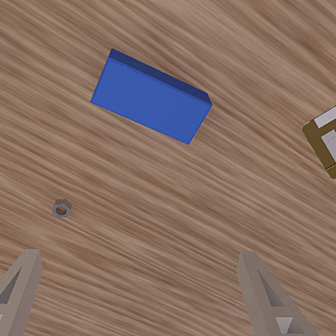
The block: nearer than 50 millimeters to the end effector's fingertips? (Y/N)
N

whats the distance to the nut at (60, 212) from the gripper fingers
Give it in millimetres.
173

